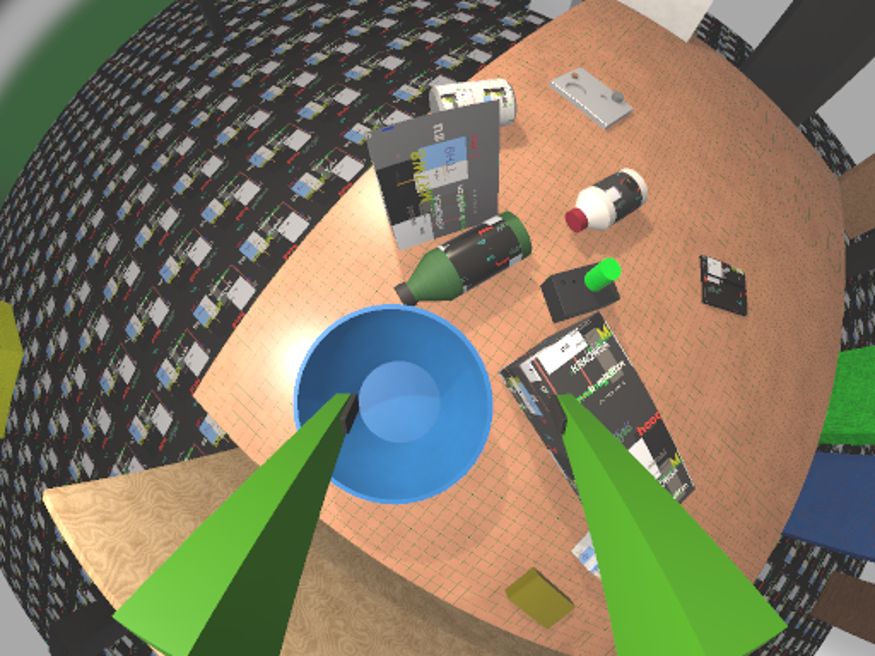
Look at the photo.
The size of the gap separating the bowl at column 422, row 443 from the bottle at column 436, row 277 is 2.7 cm.
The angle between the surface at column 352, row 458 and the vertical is 27°.
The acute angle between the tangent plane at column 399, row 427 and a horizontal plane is 0°.
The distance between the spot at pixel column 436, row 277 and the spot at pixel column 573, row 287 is 15.5 cm.
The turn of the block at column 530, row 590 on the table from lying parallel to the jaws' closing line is 48°.
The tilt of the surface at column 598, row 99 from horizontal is 1°.
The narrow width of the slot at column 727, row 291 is 3.9 cm.
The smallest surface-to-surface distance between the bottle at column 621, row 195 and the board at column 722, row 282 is 13.3 cm.
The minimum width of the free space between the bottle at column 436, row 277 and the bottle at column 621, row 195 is 7.7 cm.
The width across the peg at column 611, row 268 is 2.5 cm.
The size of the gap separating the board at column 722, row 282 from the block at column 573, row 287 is 18.1 cm.
